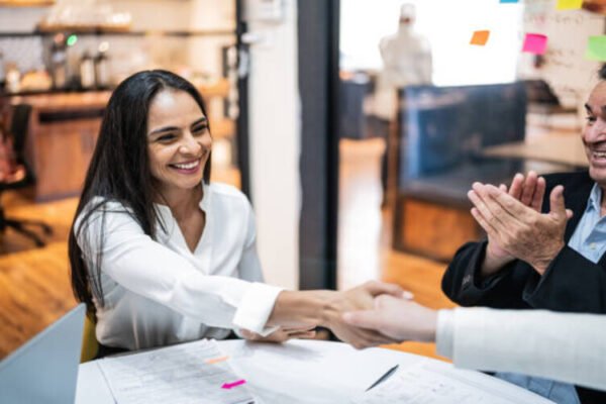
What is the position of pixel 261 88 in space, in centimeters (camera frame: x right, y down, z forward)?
(-21, -57, 320)

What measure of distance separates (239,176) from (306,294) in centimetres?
214

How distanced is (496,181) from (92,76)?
3.36 metres

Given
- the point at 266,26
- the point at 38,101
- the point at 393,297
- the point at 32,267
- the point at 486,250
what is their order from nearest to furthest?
the point at 393,297, the point at 486,250, the point at 266,26, the point at 32,267, the point at 38,101

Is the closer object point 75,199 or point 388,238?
point 388,238

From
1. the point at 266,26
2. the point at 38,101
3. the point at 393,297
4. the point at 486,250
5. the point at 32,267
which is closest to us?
the point at 393,297

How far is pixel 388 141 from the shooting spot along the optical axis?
184 inches

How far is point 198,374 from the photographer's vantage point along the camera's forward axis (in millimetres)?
1410

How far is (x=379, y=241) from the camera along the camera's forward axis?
441 centimetres

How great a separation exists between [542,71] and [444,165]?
165 cm

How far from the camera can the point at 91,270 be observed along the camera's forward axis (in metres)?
1.60

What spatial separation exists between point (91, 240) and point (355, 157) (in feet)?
19.8

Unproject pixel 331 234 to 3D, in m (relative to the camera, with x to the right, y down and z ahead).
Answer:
(0.15, 0.17, 3.20)

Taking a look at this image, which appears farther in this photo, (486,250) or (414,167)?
(414,167)

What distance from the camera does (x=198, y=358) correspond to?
4.89 feet

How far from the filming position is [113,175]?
5.34 ft

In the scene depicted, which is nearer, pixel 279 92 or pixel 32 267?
pixel 279 92

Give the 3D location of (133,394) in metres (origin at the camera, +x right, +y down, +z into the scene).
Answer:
(-0.35, 0.40, 1.32)

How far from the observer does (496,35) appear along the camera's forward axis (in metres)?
2.60

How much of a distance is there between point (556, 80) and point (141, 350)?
191 centimetres

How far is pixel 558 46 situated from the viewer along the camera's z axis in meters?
2.44

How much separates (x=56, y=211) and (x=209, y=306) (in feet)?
13.2

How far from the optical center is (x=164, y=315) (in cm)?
163
